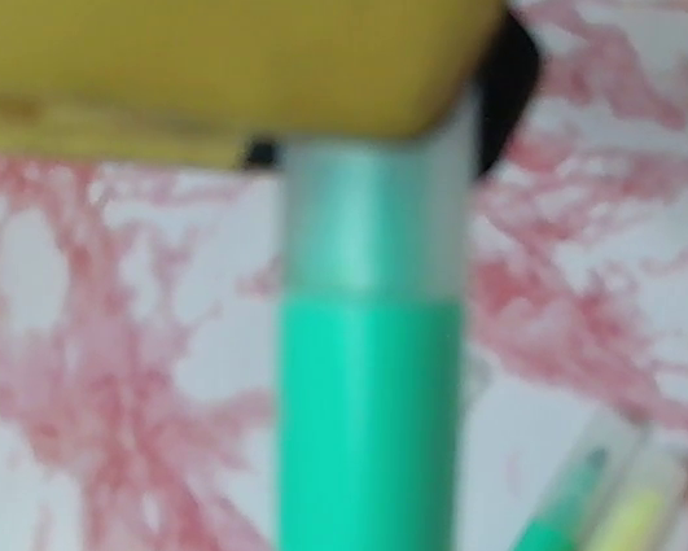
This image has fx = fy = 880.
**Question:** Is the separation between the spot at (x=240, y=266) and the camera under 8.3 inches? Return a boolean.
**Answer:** False

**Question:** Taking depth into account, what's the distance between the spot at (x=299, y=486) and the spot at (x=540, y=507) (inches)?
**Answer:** I get 6.8 inches.

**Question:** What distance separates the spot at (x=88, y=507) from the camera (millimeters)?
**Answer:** I'd say 288 millimeters.

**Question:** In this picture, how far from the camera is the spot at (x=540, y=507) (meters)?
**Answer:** Maybe 0.219 meters.

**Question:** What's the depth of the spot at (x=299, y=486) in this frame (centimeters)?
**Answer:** 6.2 centimeters or so.

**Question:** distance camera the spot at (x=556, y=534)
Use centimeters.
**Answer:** The camera is 21.1 centimeters from the spot at (x=556, y=534).

